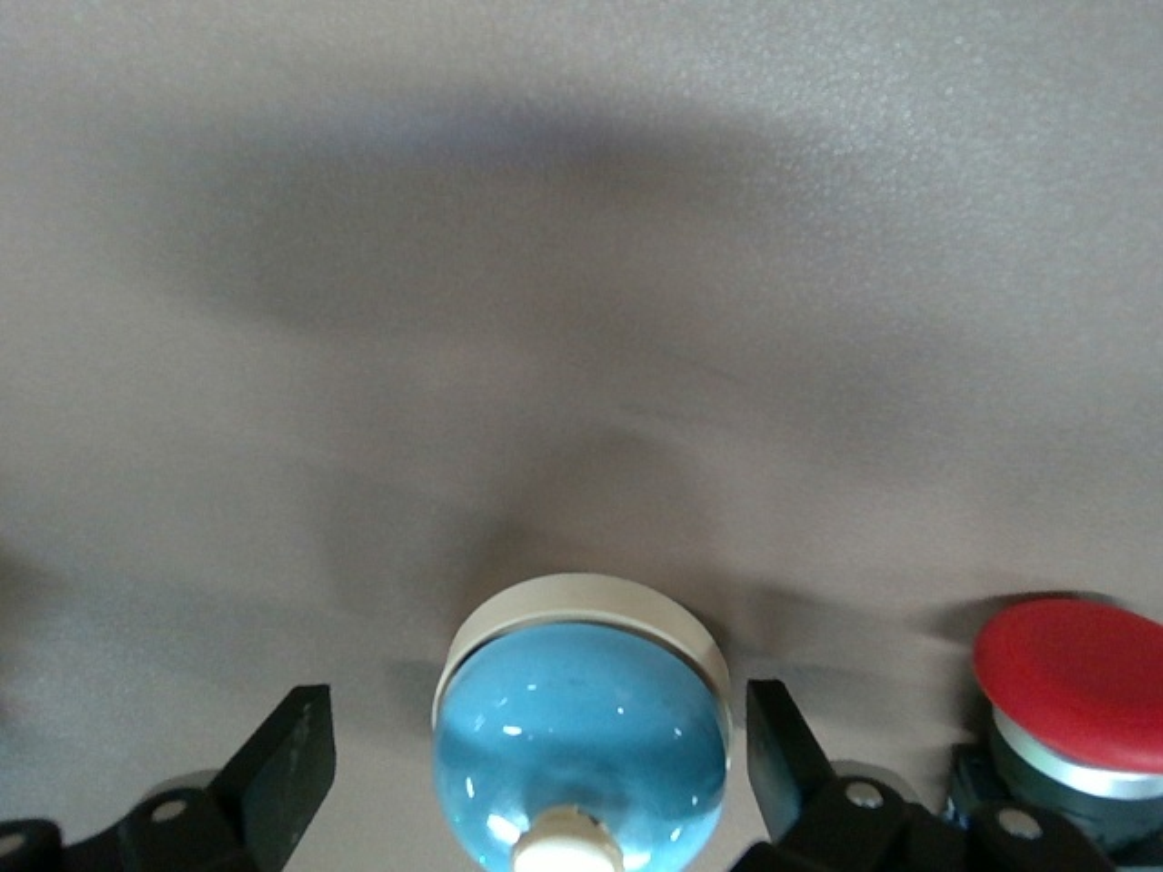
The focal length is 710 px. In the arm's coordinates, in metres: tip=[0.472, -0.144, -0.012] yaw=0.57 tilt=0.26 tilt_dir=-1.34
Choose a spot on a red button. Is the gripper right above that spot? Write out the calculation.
Red button: at (1073, 667)
Going straight down, the gripper lands at: (539, 694)
Gap right in the picture ≈ 0.094 m
Gap up in the picture ≈ 0.037 m
Picture right, in the arm's axes = (cos(yaw), sin(yaw)) = (cos(0.57), sin(0.57)) = (0.842, 0.540)
Picture up, in the arm's axes = (-sin(yaw), cos(yaw)) = (-0.540, 0.842)
Move = gap right · picture right + gap up · picture up = 0.094 · (0.842, 0.540) + 0.037 · (-0.540, 0.842) = (0.059, 0.082) m
Target = tip + move = (0.472, -0.144) + (0.059, 0.082) = (0.531, -0.062) m
Length of the move = √(0.059² + 0.082²) = 0.101 m
Lined up (within 0.02 m)? 0.101 ≥ 0.02, so no
